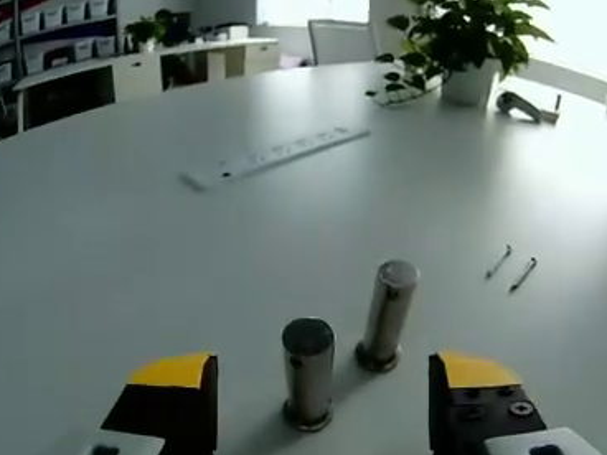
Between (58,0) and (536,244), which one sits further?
(58,0)

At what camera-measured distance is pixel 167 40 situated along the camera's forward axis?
2.988 m

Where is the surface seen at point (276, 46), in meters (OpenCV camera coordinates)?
(-0.271, -1.708, 3.011)

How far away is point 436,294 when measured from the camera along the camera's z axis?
235 mm

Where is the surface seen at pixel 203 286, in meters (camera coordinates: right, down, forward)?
(-0.071, 0.042, 0.241)

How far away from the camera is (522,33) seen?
60.4 centimetres

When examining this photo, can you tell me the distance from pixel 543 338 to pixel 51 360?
1.067 feet

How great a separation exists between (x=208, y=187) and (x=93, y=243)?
140 mm

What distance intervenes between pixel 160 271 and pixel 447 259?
227mm

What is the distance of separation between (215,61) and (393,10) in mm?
1870

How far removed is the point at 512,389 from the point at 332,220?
246 mm

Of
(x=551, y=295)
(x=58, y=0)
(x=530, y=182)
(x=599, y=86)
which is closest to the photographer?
(x=551, y=295)

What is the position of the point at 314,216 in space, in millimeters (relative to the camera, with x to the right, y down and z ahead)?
(10, -10, 321)

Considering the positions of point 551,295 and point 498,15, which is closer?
point 551,295

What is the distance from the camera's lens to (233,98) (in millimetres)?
723

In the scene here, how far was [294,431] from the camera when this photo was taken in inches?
6.06

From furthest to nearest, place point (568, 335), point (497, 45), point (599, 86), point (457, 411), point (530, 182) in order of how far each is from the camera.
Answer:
point (599, 86) → point (497, 45) → point (530, 182) → point (568, 335) → point (457, 411)

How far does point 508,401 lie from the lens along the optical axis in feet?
0.244

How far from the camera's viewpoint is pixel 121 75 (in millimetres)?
2217

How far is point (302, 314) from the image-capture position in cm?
22.2

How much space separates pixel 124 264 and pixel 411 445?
240 millimetres

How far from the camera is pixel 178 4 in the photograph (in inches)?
168.23

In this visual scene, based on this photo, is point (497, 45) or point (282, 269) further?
point (497, 45)
